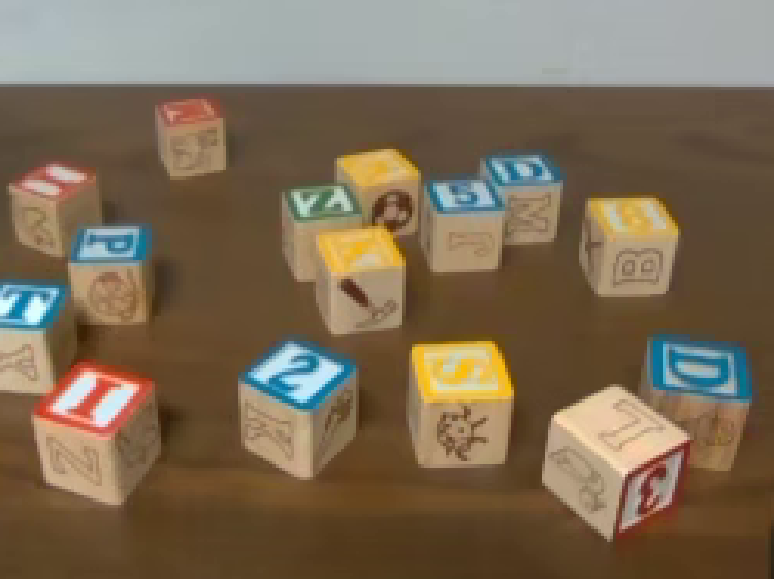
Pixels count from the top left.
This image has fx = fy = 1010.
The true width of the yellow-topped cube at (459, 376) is 3 cm.
